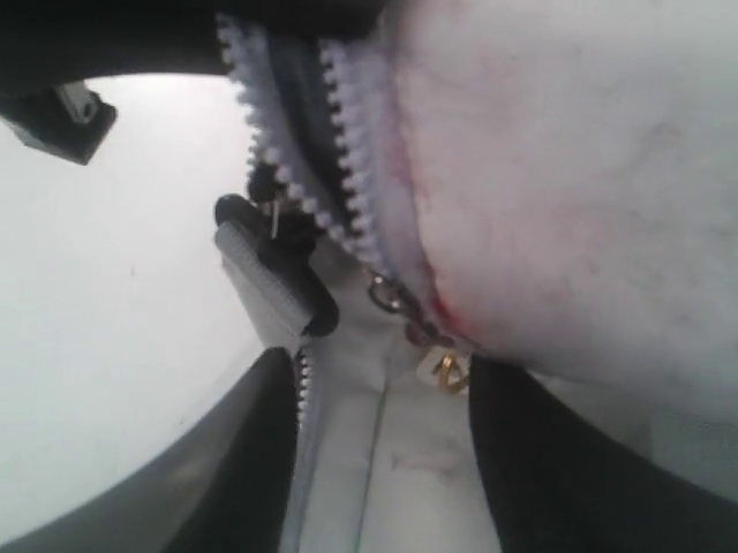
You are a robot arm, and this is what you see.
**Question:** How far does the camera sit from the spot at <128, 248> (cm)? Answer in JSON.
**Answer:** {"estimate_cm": 32.6}

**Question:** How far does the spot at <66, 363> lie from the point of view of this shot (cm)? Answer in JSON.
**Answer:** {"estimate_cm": 31.7}

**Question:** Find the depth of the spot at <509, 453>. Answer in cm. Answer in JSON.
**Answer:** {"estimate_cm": 9.1}

